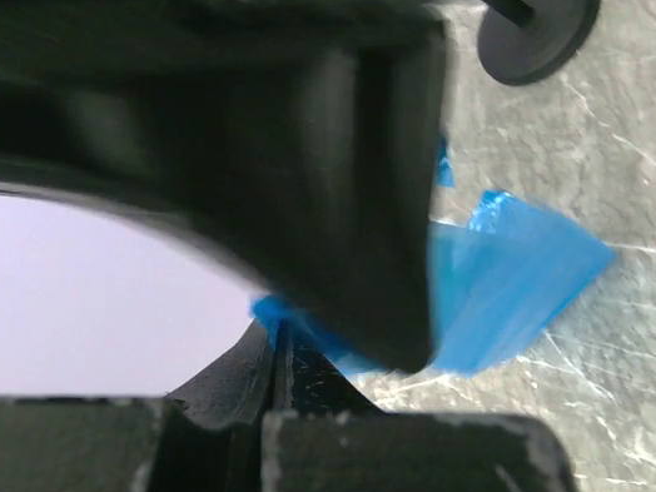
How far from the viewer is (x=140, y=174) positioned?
0.072 metres

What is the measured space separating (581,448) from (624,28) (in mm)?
330

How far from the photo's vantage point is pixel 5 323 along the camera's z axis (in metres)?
0.500

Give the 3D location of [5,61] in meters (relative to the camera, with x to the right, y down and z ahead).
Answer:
(-0.039, -0.023, 0.058)

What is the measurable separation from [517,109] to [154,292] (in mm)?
463

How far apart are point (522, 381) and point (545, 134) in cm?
21.5

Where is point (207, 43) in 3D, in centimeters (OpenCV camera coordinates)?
(-1.8, -3.0, 7.1)

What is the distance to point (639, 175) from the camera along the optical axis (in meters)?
0.375

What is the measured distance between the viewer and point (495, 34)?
47.7 centimetres

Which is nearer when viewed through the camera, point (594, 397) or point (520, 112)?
point (594, 397)

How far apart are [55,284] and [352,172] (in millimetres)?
546

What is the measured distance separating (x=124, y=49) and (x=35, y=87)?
0.041ft

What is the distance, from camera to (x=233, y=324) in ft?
2.234

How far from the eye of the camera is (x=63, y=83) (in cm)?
6.5

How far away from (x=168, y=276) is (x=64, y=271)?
0.126 meters

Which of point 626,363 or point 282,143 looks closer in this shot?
point 282,143

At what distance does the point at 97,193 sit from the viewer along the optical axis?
6.9cm

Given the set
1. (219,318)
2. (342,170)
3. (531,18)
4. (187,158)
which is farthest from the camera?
(219,318)

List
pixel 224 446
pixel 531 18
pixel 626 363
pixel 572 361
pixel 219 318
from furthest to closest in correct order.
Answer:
pixel 219 318 > pixel 531 18 > pixel 572 361 > pixel 626 363 > pixel 224 446

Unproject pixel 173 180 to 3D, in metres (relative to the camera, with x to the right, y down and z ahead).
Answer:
(-0.024, -0.010, 0.076)

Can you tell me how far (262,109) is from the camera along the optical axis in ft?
0.286

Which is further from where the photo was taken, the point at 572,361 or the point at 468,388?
the point at 468,388

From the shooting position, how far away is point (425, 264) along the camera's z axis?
116 millimetres
